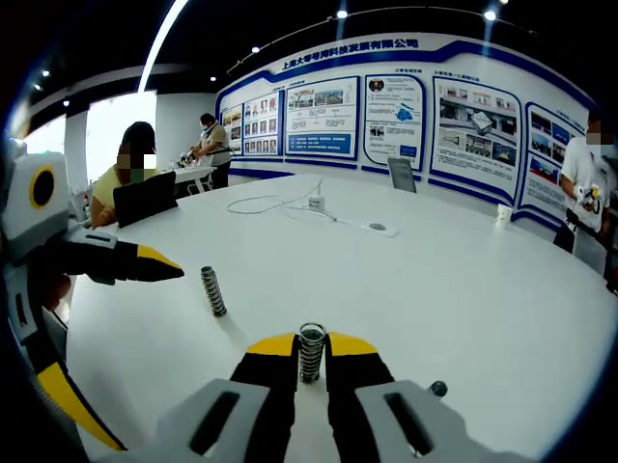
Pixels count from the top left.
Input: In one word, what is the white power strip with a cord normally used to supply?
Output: Electricity
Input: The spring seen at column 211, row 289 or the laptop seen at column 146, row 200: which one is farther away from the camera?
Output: the laptop
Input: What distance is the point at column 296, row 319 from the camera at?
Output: ~19.6 centimeters
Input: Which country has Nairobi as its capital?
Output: Kenya
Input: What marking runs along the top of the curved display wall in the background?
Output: A line of Chinese characters runs along the top of it.
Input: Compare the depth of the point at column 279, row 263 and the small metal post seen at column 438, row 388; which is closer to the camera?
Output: the small metal post seen at column 438, row 388
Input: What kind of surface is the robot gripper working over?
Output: It is working over a large, smooth white tabletop.
